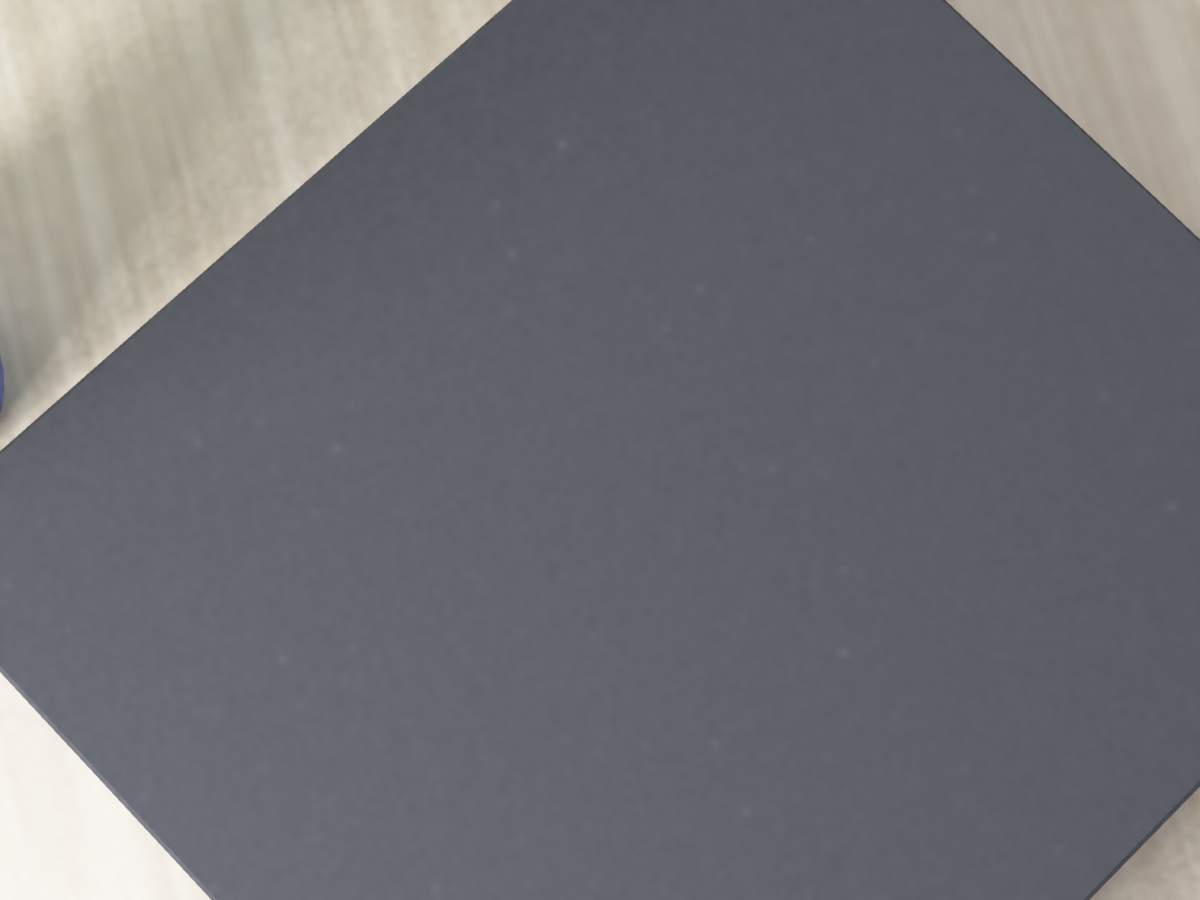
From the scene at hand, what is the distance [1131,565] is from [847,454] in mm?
54

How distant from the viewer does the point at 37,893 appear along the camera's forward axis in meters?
0.533

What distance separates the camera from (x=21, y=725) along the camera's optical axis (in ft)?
1.777

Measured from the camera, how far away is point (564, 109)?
0.516m

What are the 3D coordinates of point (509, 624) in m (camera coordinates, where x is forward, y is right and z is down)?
(0.491, -0.016, 0.031)

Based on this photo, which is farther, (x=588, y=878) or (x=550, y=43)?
(x=550, y=43)

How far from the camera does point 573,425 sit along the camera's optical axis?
501 mm

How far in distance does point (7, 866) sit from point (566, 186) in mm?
169

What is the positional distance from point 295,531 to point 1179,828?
0.603 ft

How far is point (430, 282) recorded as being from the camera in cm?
50.7

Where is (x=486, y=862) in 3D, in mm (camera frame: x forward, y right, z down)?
(481, -20, 71)

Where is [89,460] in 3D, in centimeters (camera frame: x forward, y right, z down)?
(49.7, -9.1, 0.2)

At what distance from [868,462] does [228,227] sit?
15.0 cm

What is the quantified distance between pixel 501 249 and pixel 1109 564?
0.124m

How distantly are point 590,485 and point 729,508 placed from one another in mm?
25

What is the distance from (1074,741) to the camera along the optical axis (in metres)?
0.489

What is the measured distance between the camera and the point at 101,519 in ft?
1.621

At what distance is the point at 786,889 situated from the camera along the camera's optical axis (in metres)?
0.481

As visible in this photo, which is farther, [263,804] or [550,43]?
[550,43]

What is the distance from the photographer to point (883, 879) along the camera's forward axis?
1.580 feet
